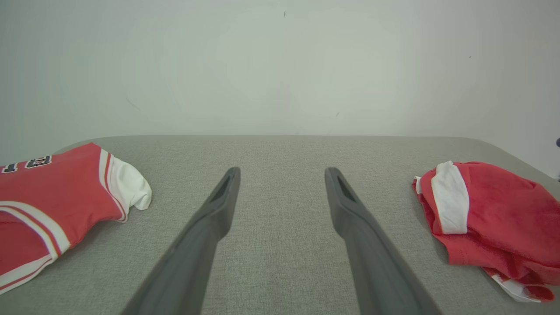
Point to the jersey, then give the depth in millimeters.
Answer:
(48, 196), 205 millimeters

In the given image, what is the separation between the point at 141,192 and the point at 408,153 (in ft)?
1.493

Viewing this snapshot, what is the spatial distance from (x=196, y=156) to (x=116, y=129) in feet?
1.242

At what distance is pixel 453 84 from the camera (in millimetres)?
630

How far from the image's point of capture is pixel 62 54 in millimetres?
468

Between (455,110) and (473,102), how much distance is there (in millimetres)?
64

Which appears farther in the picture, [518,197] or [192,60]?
[192,60]

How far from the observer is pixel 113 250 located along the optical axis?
0.680 ft

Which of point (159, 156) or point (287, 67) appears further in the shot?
point (287, 67)

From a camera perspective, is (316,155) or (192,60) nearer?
(316,155)

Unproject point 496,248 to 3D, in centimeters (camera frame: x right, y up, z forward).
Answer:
(23.2, -10.3, 21.6)

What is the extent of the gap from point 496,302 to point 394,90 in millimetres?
547

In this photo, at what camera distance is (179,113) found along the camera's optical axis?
572 mm

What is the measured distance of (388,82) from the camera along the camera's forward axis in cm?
60.2

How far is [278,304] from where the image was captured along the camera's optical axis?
0.182 m

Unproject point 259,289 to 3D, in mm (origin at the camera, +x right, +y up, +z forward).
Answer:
(-17, -123, 189)

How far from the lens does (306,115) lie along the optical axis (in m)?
0.620

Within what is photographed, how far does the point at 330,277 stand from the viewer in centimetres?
20.3
